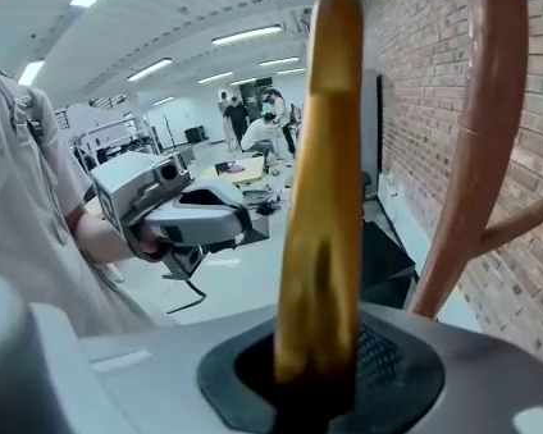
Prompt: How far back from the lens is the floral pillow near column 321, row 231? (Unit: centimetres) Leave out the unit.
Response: not visible

